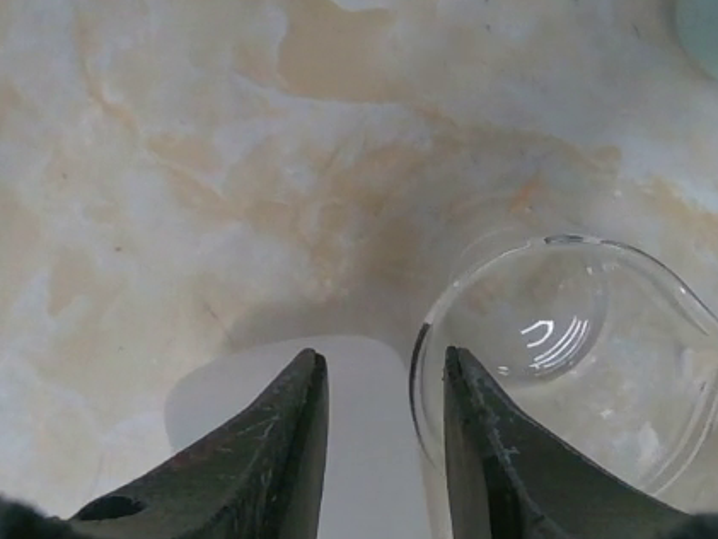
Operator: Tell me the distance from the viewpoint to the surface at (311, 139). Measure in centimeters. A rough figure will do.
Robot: 20 centimeters
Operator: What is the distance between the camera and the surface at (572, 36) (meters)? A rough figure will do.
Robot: 0.19 meters
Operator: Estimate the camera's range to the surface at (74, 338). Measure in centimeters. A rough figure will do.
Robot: 22 centimeters
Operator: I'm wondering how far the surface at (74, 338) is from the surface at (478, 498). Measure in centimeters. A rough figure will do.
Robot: 16 centimeters
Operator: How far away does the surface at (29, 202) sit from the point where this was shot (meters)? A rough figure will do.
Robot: 0.21 meters
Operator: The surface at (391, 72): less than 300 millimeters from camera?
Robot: yes
